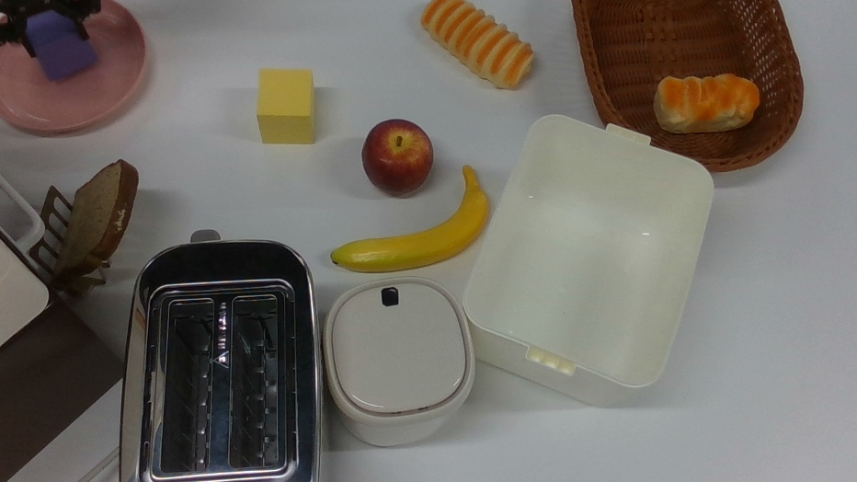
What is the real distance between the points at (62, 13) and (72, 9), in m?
0.01
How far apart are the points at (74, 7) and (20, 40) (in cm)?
6.7
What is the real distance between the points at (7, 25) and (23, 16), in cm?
4.8
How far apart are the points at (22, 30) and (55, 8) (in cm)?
4.4
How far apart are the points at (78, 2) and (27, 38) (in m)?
0.07
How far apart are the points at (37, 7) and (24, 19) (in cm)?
1.8
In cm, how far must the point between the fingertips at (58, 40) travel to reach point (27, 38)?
4.2
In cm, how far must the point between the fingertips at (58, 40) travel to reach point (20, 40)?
5.6
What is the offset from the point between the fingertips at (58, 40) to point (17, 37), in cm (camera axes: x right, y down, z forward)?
-2.0, 0.9, -5.6
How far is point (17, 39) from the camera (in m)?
0.88
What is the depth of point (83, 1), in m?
0.90
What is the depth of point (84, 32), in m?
0.93
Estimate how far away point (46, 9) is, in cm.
86.4
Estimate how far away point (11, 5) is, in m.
0.80
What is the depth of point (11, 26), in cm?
88.2
